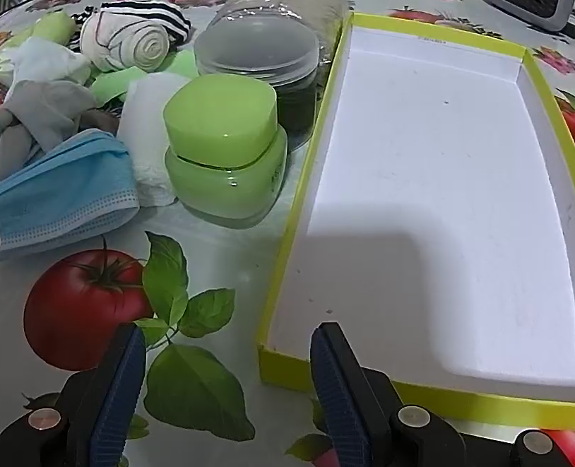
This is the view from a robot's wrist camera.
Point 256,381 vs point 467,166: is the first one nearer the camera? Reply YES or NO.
YES
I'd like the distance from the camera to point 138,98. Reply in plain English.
0.255 m from the camera.
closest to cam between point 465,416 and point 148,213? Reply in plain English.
Point 465,416 is closer.
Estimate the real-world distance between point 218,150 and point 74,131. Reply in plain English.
0.129 m
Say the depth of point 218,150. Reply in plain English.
Close to 0.178 m.
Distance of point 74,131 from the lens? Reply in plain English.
Estimated at 0.246 m.
